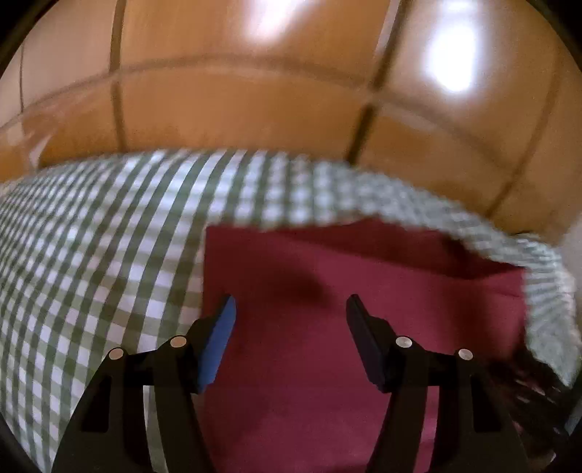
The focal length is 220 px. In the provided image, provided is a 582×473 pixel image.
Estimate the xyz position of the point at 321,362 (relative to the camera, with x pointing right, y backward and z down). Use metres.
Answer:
(0.018, -0.120, 0.071)

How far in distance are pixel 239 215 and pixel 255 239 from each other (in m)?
0.04

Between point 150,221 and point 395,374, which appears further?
point 150,221

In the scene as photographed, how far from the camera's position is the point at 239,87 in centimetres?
19.5

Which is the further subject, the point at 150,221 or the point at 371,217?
the point at 371,217

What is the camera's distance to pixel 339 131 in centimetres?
23.8

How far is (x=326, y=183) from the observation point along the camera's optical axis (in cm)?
23.4

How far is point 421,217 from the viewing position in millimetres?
236

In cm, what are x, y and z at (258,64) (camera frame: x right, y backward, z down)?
(-3.4, -17.6, -18.7)

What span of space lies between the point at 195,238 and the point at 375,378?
0.16 m

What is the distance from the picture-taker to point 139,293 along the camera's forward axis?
135 millimetres

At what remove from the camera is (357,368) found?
12.1 cm

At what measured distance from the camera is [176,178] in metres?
0.21

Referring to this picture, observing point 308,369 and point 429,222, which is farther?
point 429,222

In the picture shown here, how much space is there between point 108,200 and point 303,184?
0.22 metres

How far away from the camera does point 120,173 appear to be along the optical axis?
205 mm

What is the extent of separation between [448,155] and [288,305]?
30.9 centimetres
